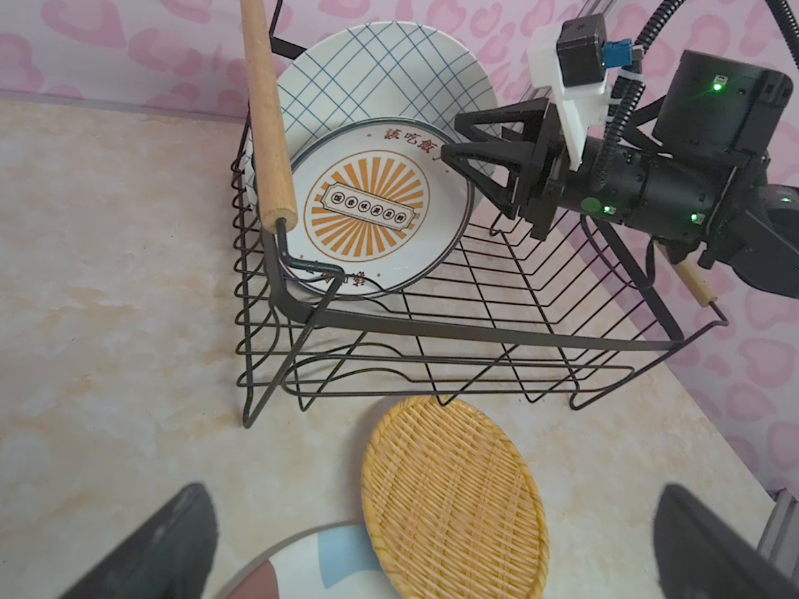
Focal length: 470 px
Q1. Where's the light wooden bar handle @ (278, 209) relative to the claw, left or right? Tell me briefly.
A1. Relative to the end effector, the light wooden bar handle @ (278, 209) falls on the left.

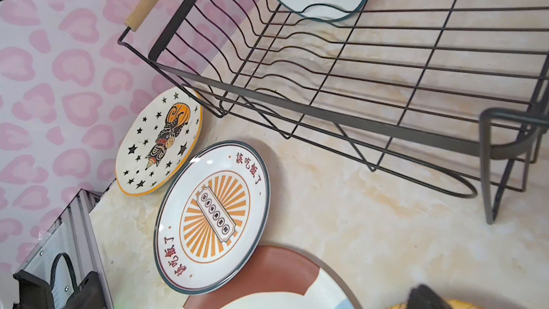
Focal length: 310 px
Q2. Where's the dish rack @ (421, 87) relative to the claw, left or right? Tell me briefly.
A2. Relative to the end effector, the dish rack @ (421, 87) falls on the right.

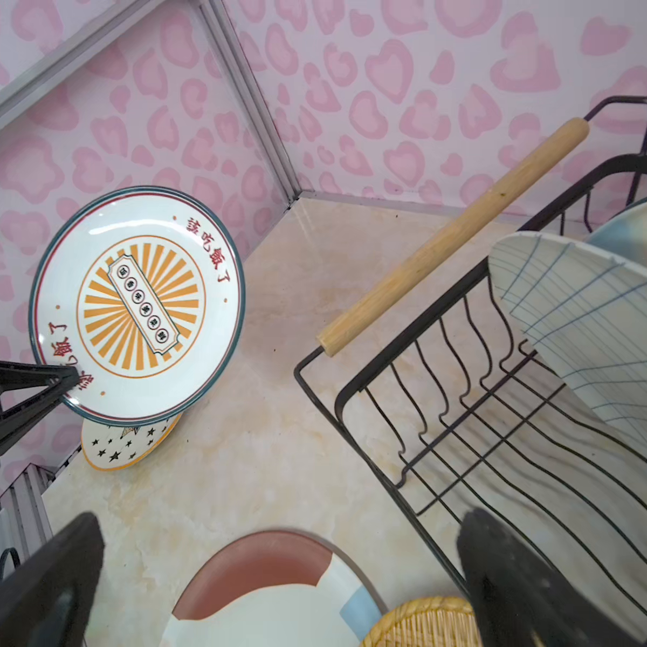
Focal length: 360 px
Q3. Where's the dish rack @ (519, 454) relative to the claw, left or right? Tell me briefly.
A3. Relative to the end effector, the dish rack @ (519, 454) falls on the right.

